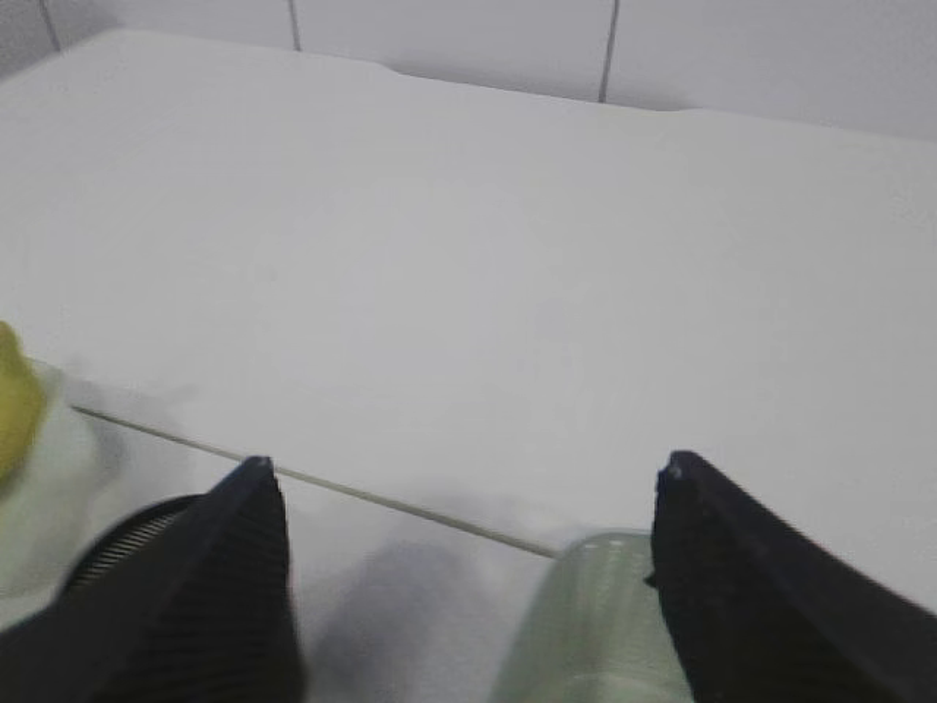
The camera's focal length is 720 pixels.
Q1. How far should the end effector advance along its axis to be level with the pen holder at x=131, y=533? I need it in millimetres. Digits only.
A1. 135

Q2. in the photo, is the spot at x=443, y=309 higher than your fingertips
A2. yes

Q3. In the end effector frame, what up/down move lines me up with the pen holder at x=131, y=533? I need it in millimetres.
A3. down by 125

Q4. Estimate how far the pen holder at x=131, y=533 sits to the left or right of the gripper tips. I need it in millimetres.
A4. left by 132

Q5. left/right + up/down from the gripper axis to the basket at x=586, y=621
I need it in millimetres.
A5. right by 59 and down by 193

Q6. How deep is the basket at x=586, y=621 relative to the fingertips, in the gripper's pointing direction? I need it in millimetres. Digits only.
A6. 148

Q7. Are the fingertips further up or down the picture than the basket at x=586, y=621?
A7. up

